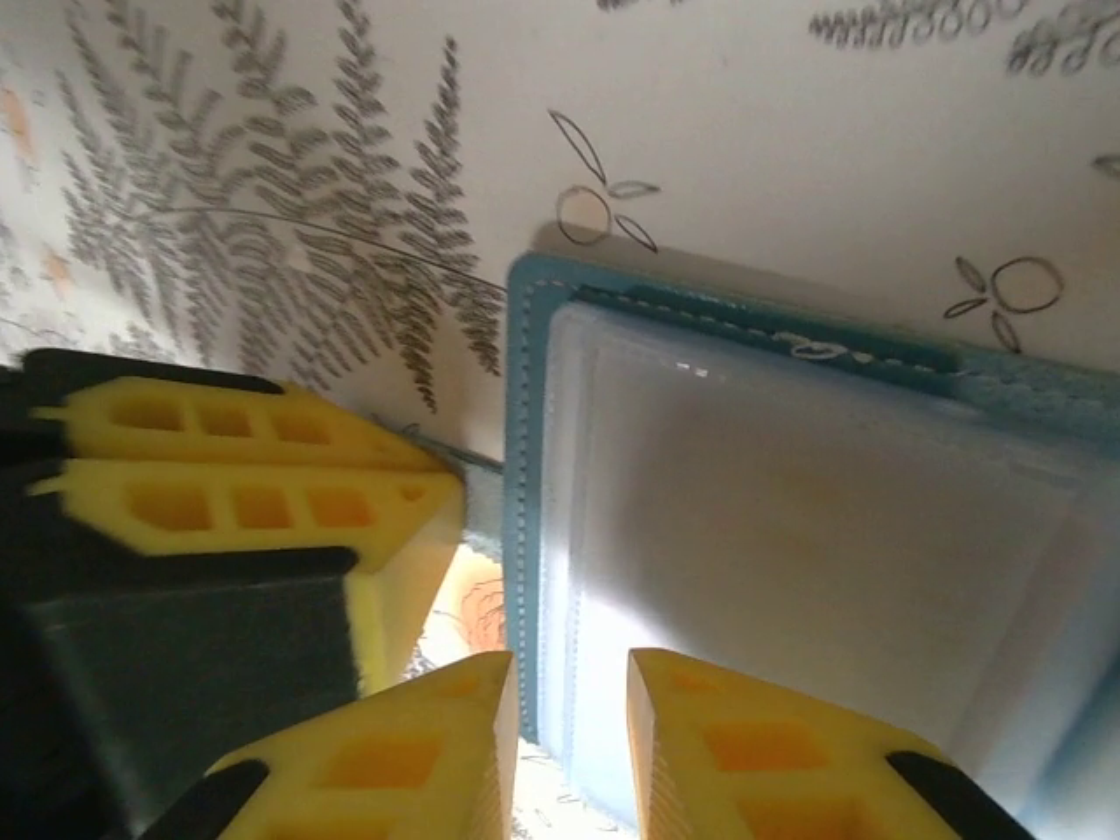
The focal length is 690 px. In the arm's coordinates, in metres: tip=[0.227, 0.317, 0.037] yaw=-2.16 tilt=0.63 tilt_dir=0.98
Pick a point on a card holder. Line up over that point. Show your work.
Card holder: pixel (804, 525)
Going straight down, the gripper lands at: (631, 617)
Offset right in the picture ≈ 0.023 m
Offset up in the picture ≈ 0.025 m
Picture right, in the arm's axes = (cos(yaw), sin(yaw)) = (cos(-2.16), sin(-2.16)) = (-0.556, -0.831)
Picture up, in the arm's axes = (-sin(yaw), cos(yaw)) = (0.831, -0.556)
Move = offset right * picture right + offset up * picture up = 0.023 * (-0.556, -0.831) + 0.025 * (0.831, -0.556) = (0.008, -0.033) m
New position = tip + move = (0.227, 0.317) + (0.008, -0.033) = (0.235, 0.284) m
Distance to move = sqrt(0.008^2 + (-0.033)^2) = 0.034 m
Already lined up (within 0.02 m)? 0.034 >= 0.02, so no
